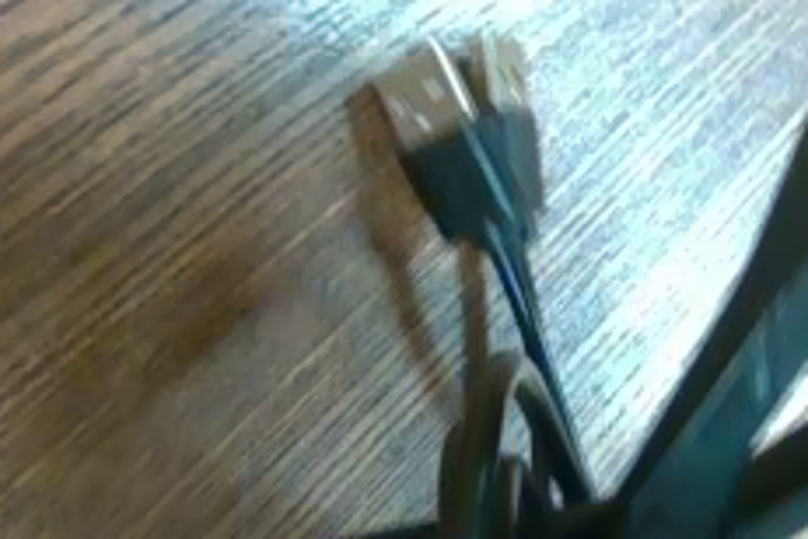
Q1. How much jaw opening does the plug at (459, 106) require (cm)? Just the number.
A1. 2.3

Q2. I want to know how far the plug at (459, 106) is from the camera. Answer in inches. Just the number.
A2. 6.8

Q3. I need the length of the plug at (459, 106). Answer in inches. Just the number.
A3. 1.2

